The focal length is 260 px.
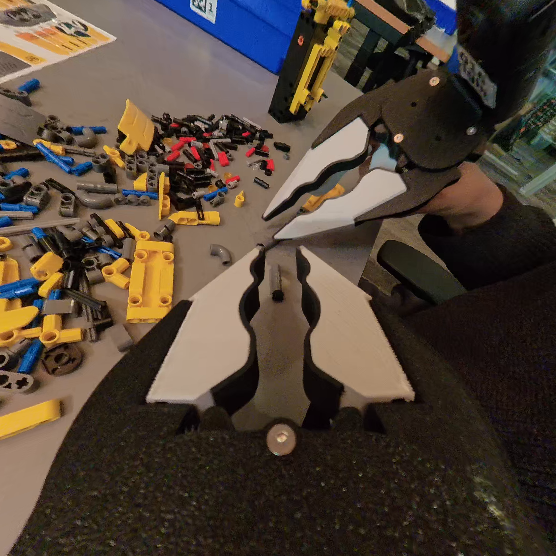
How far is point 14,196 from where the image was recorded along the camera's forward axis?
6.46 inches

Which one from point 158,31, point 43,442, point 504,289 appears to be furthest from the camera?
point 158,31

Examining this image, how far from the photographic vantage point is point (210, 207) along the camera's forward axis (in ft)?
0.724

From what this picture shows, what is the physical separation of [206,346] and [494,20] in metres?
0.166

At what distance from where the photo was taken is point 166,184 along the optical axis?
0.669ft

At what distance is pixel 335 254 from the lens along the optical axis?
246mm

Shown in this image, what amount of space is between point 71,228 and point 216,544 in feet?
0.621

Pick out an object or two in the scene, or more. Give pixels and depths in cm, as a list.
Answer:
- dark axle pin [276,282]: 19.7 cm
- upright black-and-yellow assembly [308,68]: 28.6 cm
- blue bin [242,25]: 37.4 cm
- instruction booklet [26,25]: 25.6 cm
- table [182,68]: 31.9 cm

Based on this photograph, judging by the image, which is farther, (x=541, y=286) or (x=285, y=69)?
(x=285, y=69)

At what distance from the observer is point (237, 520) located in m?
0.042

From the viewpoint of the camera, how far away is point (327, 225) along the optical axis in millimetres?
194

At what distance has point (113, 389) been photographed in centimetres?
6.6

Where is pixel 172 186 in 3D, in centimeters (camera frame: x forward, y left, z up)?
(21.0, 8.6, 7.4)

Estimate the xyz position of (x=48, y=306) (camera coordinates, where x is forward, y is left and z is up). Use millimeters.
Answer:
(137, 120, -15)

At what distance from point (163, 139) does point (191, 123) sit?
3.9 cm

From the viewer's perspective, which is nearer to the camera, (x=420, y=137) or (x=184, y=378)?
(x=184, y=378)

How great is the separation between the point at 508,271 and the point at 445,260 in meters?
0.056

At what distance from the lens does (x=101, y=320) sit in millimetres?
143
